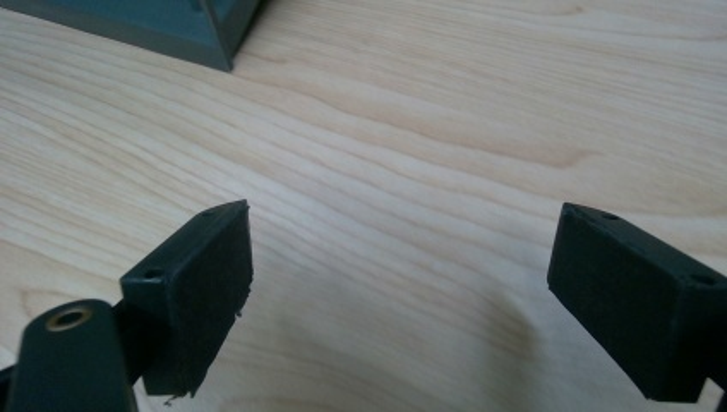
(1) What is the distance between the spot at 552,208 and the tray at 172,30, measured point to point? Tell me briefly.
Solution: I'd say 0.171m.
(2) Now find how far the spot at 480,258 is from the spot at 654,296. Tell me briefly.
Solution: 0.055m
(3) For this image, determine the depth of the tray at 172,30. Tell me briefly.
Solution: It's roughly 0.162m from the lens.
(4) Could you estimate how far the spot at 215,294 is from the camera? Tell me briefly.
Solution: Its depth is about 0.073m.
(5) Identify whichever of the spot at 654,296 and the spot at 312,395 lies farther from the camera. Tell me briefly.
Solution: The spot at 312,395, by depth.
